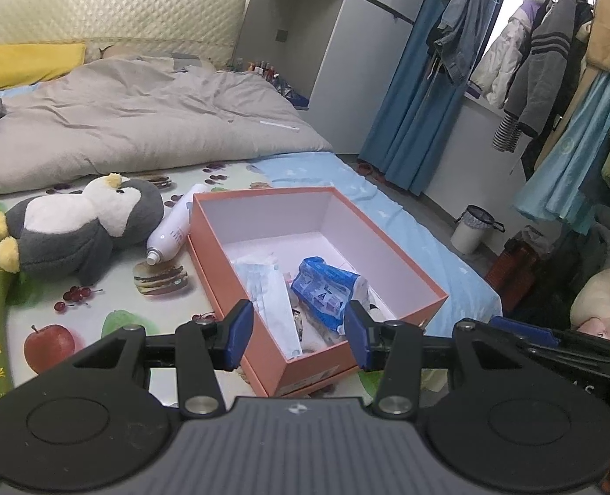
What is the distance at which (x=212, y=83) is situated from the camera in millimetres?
1244

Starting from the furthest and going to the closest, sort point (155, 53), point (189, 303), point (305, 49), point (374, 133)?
point (374, 133) → point (305, 49) → point (155, 53) → point (189, 303)

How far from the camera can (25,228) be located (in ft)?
1.232

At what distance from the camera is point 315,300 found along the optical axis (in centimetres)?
51.3

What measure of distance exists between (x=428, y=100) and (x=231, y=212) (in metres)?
2.115

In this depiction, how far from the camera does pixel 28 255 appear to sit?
0.346 meters

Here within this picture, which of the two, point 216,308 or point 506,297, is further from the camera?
point 506,297

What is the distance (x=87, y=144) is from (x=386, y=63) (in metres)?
2.233

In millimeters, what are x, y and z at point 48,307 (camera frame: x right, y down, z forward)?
(-394, 99, 388)

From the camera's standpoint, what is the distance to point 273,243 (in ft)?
2.233

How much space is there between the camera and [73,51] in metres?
1.201

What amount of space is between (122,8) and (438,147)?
2.388 metres

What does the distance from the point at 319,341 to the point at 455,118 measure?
229.6cm

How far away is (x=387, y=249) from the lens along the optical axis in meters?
0.593

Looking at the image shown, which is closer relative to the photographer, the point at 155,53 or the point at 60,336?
the point at 60,336

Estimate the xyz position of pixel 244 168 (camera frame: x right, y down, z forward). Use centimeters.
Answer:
(-16.9, -22.3, 90.0)

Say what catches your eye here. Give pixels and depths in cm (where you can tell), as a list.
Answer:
- grey duvet [125, 123]: 73.5 cm
- white bin [474, 235]: 205.3 cm
- blue packet [322, 291]: 50.7 cm
- open orange box [388, 259]: 59.4 cm
- yellow pillow [29, 64]
- white spray bottle [171, 232]: 54.2 cm

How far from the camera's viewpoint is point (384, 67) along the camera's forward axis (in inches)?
86.02
